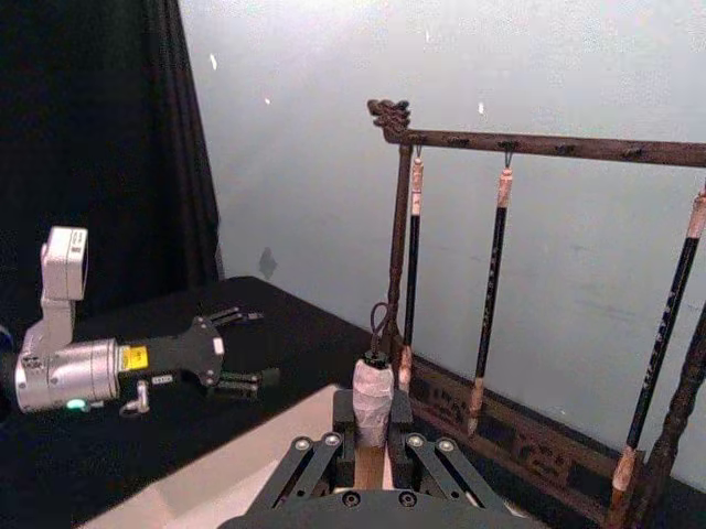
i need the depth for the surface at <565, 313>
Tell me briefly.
Approximately 49.6 cm.
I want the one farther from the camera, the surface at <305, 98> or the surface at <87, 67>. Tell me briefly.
I think the surface at <87, 67>.
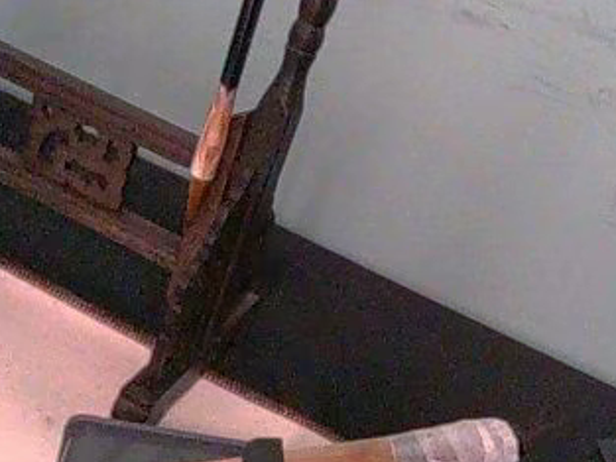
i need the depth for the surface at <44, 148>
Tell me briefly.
Approximately 34.1 cm.
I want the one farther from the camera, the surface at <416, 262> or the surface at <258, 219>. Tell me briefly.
I think the surface at <416, 262>.
